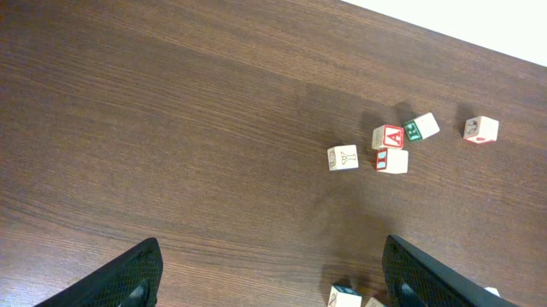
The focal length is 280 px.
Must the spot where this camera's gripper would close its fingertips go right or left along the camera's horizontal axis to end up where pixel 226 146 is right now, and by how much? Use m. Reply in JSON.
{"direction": "left", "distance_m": 0.064}

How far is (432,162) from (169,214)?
15.15 inches

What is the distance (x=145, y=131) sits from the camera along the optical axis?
363 millimetres

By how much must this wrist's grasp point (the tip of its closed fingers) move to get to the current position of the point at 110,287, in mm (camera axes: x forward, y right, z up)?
(-28, -39, 1)

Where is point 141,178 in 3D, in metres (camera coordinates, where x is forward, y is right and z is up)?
(0.355, -0.170, -0.032)

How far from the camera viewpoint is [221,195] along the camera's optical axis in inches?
14.43

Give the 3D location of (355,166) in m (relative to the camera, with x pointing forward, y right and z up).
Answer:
(0.367, 0.107, -0.017)

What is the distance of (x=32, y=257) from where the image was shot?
0.32 m

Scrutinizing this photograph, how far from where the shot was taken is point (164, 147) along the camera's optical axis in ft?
1.20

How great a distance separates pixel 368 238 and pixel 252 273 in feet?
0.55

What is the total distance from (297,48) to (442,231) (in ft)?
1.14

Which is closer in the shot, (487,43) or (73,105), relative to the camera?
(73,105)

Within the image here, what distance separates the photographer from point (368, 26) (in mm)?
435

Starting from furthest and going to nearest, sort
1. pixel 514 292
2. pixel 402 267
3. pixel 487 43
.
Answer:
pixel 487 43 > pixel 514 292 > pixel 402 267

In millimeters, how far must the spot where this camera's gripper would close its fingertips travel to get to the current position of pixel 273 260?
290

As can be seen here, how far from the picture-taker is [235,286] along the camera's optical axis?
353mm

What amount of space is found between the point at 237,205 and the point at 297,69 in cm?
21.3

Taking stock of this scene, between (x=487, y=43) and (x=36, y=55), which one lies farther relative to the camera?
(x=487, y=43)

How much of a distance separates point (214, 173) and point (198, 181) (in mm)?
23

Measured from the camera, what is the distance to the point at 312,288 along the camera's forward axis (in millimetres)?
367

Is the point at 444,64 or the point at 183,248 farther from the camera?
the point at 444,64

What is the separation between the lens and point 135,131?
36.1 cm

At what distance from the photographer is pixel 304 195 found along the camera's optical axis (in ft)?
1.26

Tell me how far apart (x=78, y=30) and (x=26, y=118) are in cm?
13.3

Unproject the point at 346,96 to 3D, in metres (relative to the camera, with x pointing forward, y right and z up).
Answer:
(0.413, 0.108, 0.086)

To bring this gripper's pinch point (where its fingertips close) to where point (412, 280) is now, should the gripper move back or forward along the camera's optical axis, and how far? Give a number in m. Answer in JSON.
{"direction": "back", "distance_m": 0.018}

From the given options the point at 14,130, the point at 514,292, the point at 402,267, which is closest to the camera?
the point at 402,267
